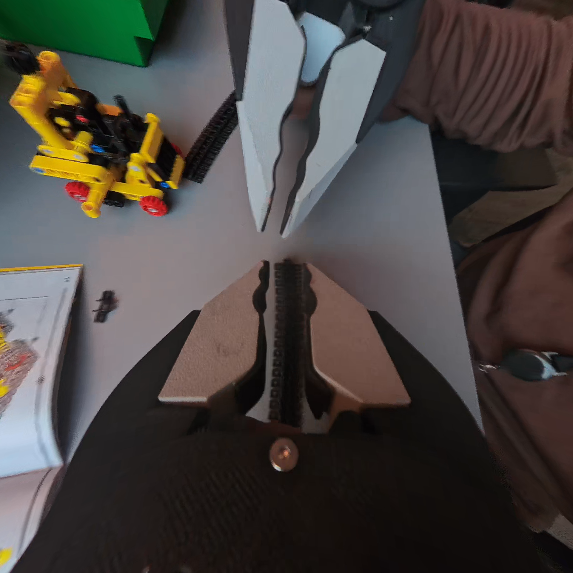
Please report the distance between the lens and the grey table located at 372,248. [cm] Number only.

20.3

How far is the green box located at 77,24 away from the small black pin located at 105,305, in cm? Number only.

22.6

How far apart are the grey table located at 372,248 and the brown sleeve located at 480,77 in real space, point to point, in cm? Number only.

18.3

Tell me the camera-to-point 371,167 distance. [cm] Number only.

22.7

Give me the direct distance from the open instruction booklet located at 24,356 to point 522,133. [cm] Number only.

44.3

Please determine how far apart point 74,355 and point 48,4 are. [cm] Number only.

25.7

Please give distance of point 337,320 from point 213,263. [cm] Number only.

11.9

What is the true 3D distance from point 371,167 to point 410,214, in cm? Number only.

5.7

